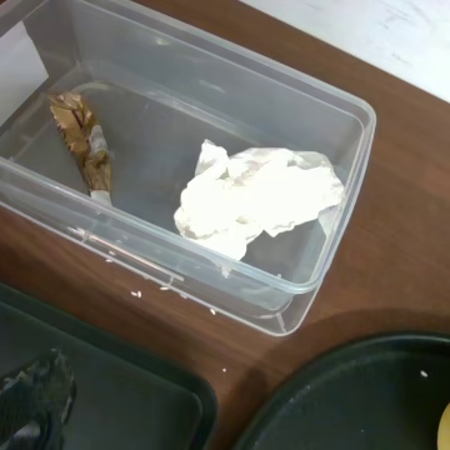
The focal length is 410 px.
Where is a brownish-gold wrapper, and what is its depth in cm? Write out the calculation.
Position in the image: (76, 124)
Edges: (71, 154), (103, 138)
Size in pixels = √((103 - 71)² + (154 - 138)²) = 36 px
Real size ≈ 3.4 cm
Distance = focal length × real size / size in pixels = 410 × 3.4 / 36 = 38.7 cm
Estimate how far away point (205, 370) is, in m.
0.330
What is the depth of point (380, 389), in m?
0.344
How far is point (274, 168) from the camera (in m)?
0.348
